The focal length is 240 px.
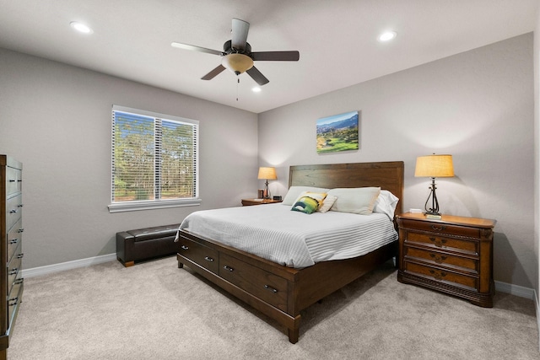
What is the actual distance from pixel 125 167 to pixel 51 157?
84 cm

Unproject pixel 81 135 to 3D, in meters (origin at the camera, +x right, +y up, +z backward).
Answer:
(-2.53, 0.60, -3.25)

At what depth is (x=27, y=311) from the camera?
2.11 meters

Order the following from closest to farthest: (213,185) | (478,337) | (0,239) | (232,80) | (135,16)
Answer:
1. (0,239)
2. (478,337)
3. (135,16)
4. (232,80)
5. (213,185)

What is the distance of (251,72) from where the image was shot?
2.51m

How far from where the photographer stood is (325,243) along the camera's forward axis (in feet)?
6.66

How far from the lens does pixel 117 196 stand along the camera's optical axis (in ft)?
11.8

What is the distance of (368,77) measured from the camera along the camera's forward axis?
355 centimetres

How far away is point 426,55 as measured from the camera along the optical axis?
2879 millimetres

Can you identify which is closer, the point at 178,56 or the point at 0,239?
the point at 0,239

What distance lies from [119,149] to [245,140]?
2.40 metres

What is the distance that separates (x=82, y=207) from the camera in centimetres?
325

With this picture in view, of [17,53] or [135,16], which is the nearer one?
[135,16]

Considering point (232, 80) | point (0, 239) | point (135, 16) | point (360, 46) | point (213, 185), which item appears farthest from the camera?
point (213, 185)

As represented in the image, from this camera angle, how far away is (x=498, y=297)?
241cm

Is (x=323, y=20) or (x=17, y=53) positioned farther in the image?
(x=17, y=53)

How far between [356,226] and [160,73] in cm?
326

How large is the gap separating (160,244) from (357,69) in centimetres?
366

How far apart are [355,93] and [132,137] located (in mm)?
3531

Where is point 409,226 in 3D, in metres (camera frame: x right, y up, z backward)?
(1.56, -0.52, -2.70)

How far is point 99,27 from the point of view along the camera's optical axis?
2.36 metres

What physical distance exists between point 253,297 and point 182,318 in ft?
2.01

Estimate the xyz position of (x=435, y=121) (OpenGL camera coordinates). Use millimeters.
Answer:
(2069, 726, -3021)
